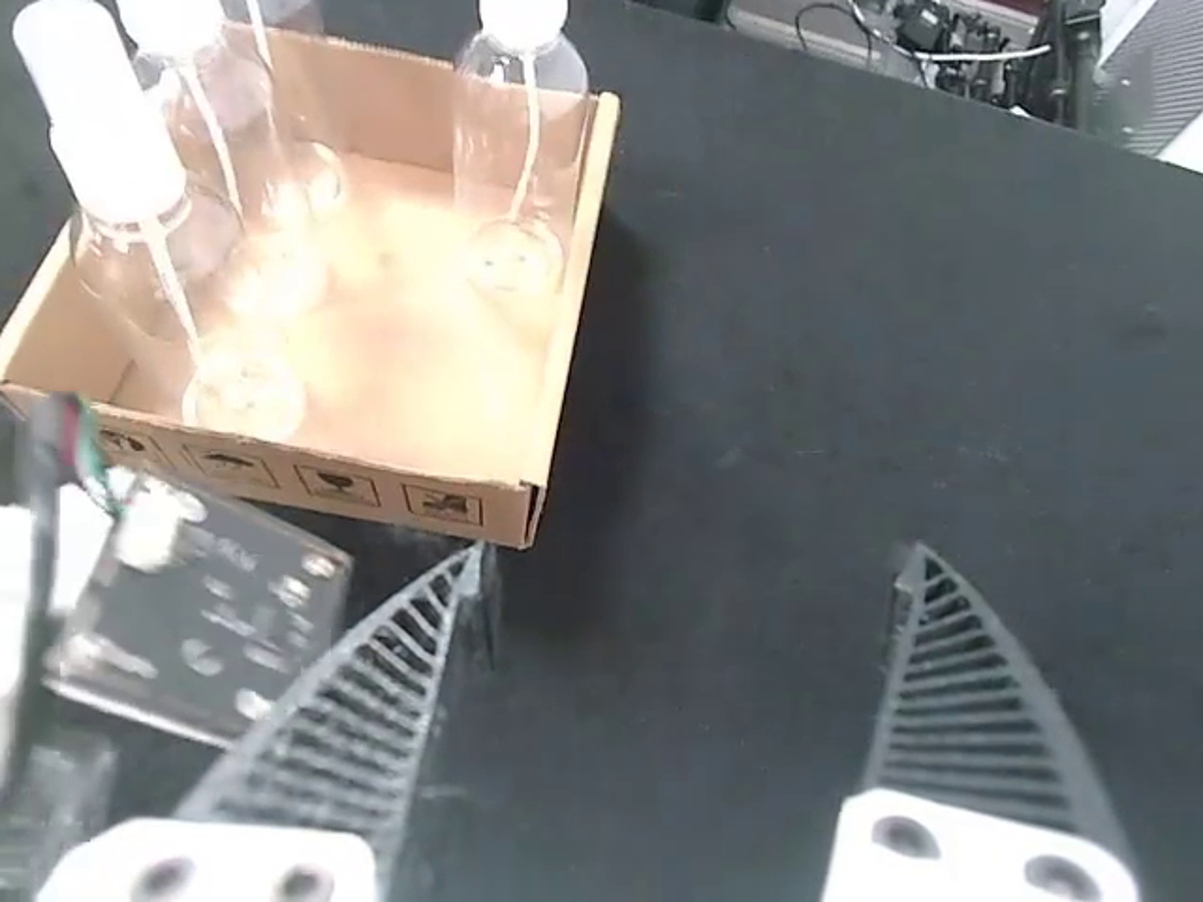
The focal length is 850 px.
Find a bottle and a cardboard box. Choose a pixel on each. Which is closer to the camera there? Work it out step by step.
Bottle: at (519, 74), depth ≈ 26.0 cm
Cardboard box: at (437, 384), depth ≈ 30.3 cm
Comparison: 26.0 < 30.3
Closer to the camera: bottle
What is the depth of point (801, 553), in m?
0.29
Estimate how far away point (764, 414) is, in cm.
31.1
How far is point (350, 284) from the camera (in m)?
0.32
